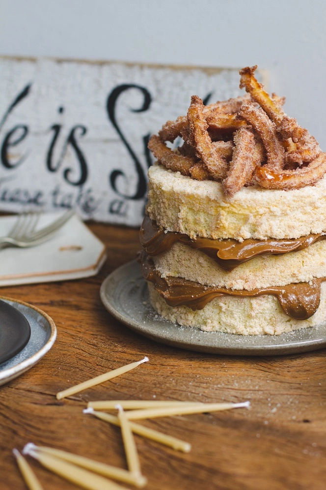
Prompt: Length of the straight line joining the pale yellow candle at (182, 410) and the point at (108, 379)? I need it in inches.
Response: 2.8

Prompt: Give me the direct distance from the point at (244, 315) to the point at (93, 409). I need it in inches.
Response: 5.5

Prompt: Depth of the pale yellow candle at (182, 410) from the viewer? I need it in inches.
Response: 22.4

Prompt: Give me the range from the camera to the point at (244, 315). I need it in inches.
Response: 25.3

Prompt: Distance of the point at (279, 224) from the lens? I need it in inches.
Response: 24.3

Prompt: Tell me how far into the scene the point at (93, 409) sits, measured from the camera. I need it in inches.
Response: 22.7

